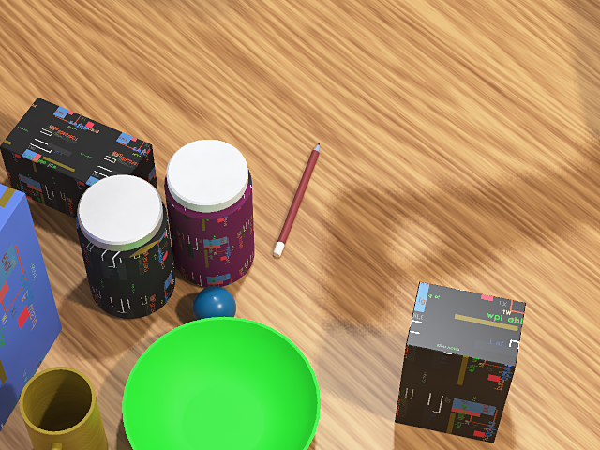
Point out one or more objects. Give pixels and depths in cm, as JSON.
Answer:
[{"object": "pen", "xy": [296, 202], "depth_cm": 144.7}, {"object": "box", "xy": [69, 156], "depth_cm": 139.2}]

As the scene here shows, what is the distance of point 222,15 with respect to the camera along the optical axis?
1602mm

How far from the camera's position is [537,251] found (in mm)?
1425

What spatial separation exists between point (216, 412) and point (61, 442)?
169 millimetres

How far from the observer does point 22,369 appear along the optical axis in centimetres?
130.9

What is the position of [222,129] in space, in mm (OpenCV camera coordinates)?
(-84, -103, 1510)

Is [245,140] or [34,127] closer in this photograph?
[34,127]

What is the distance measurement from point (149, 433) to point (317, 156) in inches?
14.40

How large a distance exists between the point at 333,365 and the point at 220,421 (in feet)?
0.407

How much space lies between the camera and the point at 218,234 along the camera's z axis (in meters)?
1.314

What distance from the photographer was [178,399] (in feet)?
4.341

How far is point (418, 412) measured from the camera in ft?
4.229

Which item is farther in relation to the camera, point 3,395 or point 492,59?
point 492,59

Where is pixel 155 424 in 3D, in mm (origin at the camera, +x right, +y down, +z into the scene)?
(-135, 186, 1299)

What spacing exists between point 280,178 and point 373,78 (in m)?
0.172

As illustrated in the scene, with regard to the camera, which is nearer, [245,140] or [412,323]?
[412,323]

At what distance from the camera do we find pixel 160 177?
4.835 feet

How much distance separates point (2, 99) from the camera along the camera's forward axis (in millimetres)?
1531
